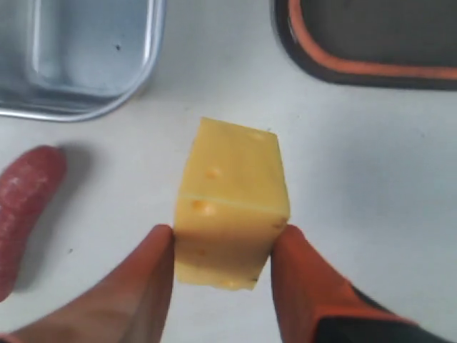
Cutting the photo along a vertical line between the sausage and the yellow cheese, which half, right or left, would the yellow cheese end up in?
A: right
B: left
Answer:
A
Hit the sausage from its right side, as seen in the image: would it move toward the picture's middle?
A: yes
B: no
Answer:
B
With equal real widths, which would appear wider in the image: the sausage or the yellow cheese?
A: the yellow cheese
B: the sausage
Answer:
A
